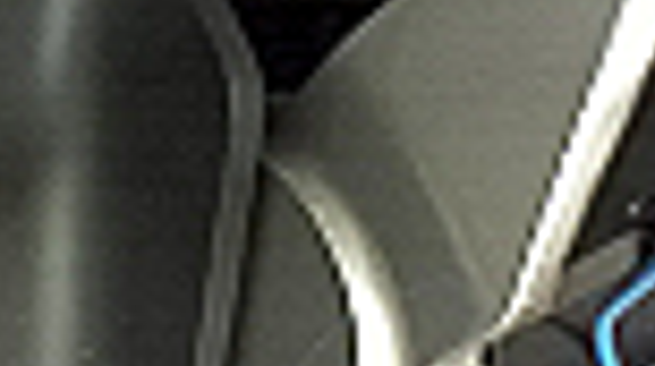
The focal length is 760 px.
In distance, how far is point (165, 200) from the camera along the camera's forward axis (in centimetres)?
19.9

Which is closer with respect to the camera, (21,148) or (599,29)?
(599,29)

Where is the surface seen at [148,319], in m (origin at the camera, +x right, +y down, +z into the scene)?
(-0.050, 0.039, 0.212)

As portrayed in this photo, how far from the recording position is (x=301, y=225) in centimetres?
19.6

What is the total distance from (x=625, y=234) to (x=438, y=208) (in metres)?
0.04

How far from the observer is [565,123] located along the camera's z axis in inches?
6.39

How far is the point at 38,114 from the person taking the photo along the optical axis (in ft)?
0.63

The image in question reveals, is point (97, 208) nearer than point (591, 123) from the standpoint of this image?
No

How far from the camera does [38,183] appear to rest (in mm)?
196

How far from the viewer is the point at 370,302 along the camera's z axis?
187mm

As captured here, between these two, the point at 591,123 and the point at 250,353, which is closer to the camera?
the point at 591,123

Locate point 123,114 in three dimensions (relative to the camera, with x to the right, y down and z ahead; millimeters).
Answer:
(-54, -18, 195)

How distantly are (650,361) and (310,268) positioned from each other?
11.9 cm

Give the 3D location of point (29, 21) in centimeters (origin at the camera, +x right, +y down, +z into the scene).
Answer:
(-7.5, -4.1, 18.3)

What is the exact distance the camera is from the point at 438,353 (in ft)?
0.60

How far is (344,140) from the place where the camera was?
0.19 m

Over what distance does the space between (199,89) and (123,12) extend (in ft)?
0.10

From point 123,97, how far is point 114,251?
0.04 m

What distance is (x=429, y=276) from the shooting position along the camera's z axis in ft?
0.60

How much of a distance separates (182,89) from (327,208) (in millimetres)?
47

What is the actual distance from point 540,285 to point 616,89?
0.04 m
